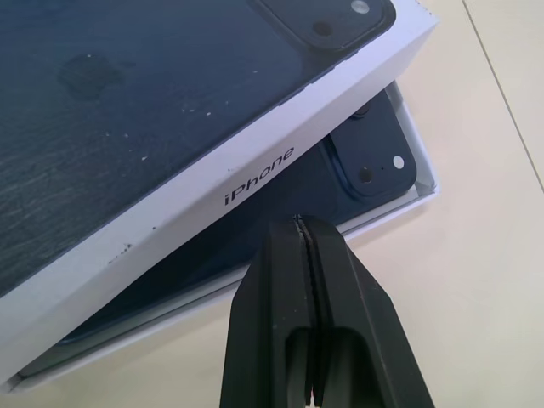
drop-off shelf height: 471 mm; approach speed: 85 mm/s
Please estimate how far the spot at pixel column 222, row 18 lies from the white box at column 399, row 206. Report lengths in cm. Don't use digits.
Ten centimetres.
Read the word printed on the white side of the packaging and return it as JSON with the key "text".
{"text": "iPhone"}
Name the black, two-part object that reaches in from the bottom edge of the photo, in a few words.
A robot-style gripper
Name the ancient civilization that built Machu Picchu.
Machu Picchu was built by the Inca civilization.
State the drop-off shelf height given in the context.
The drop-off shelf height is 471 mm.
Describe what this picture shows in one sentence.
A black gripper points at an open white phone box holding a dark blue phone, with the box's lid, which has a phone pictured on top, resting partly over it on a pale surface.
